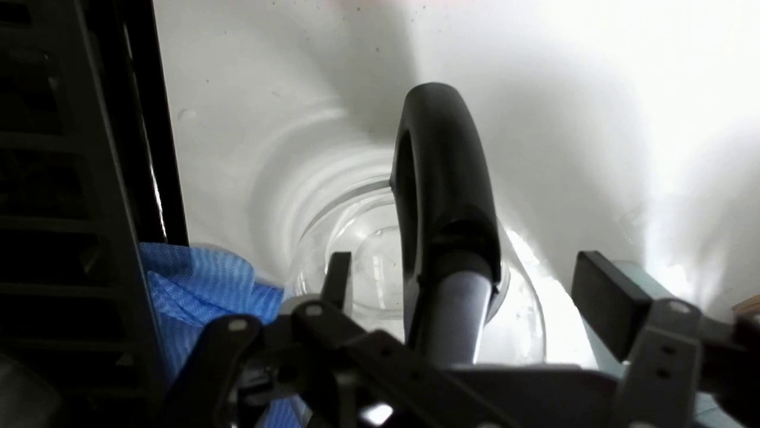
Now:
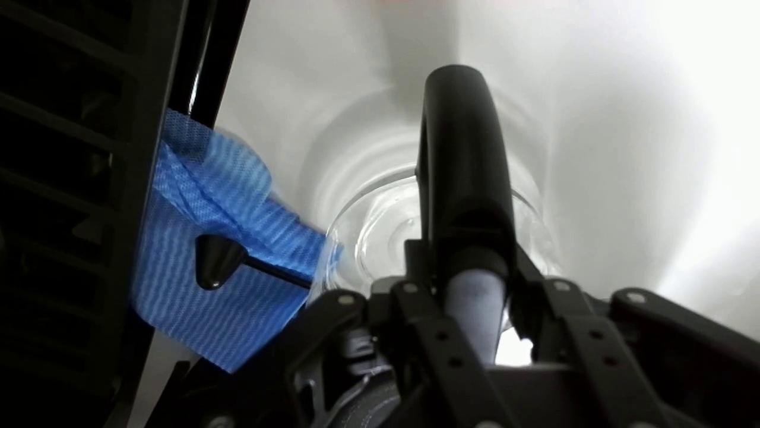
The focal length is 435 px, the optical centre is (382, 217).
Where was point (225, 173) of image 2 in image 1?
[213, 277]
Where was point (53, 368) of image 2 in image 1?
out of view
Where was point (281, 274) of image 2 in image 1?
hidden
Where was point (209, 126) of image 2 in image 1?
[185, 244]
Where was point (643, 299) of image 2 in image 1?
on the gripper
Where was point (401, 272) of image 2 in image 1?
[396, 308]
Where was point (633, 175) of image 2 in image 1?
[566, 152]
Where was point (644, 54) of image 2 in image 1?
[521, 51]
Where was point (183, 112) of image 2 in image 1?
[159, 240]
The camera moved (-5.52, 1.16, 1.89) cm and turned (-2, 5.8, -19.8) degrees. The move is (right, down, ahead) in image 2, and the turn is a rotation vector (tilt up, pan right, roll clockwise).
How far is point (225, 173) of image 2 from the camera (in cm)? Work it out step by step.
Same point in image 1: (213, 277)
Lens distortion: small
With the camera's turn undone = (213, 277) rotated by (2, -5.8, 19.8) degrees = (153, 193)
Shift in x = 153 - 225 = -72 px
Pixels from centre = 153 - 382 = -229 px
Depth = (focal length * move right - pixels from centre * move ahead) / shift = (435 * (-5.52) - (-229) * 1.89) / (-72) = (-2401.2 - (-432.81)) / (-72) = -1968.39 / (-72) = 27.3 cm
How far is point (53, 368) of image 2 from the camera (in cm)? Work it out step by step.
Same point in image 1: out of view, so can't triangulate
Depth ~ 36.0 cm
